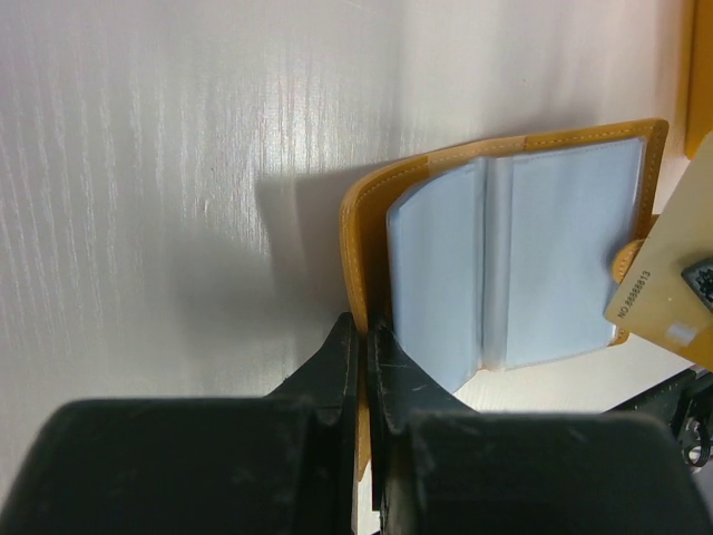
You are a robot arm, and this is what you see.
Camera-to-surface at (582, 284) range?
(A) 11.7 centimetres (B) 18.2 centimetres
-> (B)
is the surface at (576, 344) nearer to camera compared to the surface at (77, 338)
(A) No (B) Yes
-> (A)
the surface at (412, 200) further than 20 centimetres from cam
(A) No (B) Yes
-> (A)
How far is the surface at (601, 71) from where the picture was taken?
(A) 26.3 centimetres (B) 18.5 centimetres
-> (B)
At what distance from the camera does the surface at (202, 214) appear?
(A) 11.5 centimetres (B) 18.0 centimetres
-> (A)
